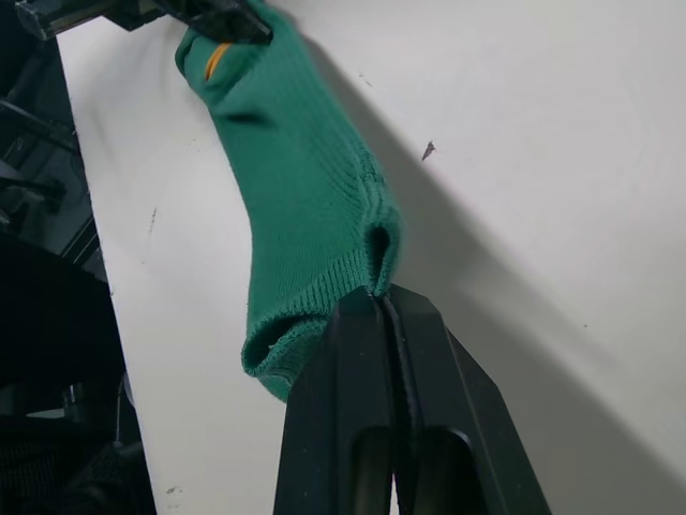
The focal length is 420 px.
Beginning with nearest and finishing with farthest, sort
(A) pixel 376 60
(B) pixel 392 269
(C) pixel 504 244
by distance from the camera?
1. (B) pixel 392 269
2. (C) pixel 504 244
3. (A) pixel 376 60

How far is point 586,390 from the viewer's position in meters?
0.100

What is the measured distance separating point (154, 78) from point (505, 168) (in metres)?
0.244

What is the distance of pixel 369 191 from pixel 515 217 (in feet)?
0.144

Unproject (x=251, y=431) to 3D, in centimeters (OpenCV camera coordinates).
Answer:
(-3.2, 6.2, 14.7)

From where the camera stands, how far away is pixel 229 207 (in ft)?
0.635

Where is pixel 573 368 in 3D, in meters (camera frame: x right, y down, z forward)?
(0.057, 0.028, 0.102)

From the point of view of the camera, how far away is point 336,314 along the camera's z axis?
0.256 feet

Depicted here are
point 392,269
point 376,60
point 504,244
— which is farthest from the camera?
point 376,60

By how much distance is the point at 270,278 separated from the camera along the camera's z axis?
0.147 meters

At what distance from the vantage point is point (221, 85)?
20.2cm

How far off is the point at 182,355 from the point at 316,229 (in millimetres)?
89

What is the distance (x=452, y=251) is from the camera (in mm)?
127

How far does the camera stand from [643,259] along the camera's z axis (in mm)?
101

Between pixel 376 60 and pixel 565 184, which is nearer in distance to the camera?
pixel 565 184

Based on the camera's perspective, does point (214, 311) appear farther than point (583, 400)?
Yes

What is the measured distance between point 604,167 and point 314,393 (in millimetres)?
99

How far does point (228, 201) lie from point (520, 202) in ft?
0.421

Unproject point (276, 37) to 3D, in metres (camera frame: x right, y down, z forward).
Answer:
(-0.031, -0.100, 0.191)

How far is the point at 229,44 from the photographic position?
7.96 inches

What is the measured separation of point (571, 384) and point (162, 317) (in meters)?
0.168

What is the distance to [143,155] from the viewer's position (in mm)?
253
